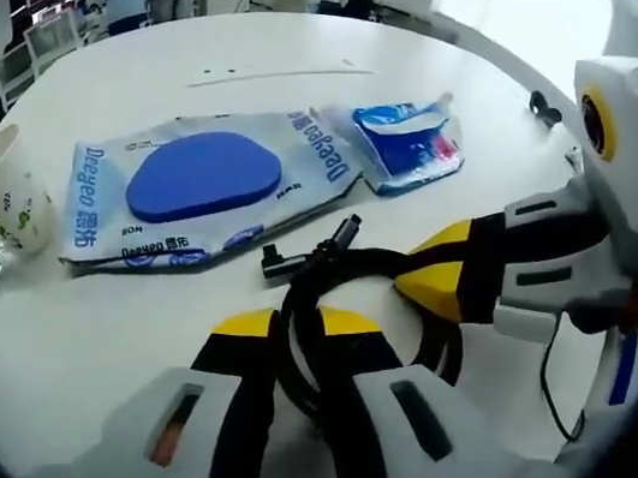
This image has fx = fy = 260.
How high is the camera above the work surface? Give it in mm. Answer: It's 137 millimeters up.
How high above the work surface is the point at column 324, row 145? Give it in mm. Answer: It's 21 millimeters up.
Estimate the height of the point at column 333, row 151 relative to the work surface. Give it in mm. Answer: Its height is 22 millimeters.
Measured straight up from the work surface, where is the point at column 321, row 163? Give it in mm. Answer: Its height is 15 millimeters.
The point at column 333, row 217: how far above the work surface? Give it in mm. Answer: It's 0 millimeters up.
